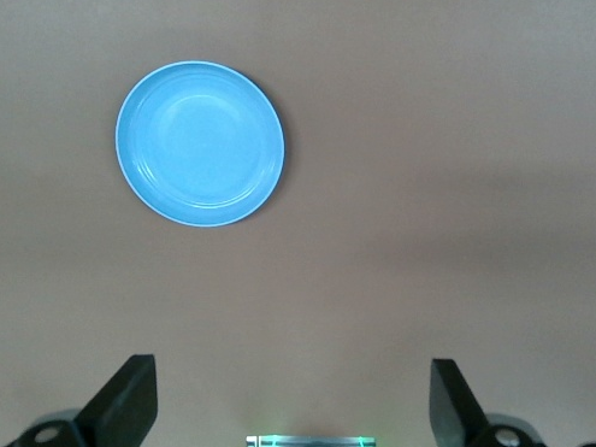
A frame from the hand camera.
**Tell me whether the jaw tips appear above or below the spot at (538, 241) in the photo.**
Below.

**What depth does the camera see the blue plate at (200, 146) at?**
Roughly 56.8 centimetres.

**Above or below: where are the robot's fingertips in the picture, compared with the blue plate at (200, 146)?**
Below.

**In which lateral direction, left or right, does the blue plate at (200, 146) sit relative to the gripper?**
Left.

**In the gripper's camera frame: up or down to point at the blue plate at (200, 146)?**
Up.

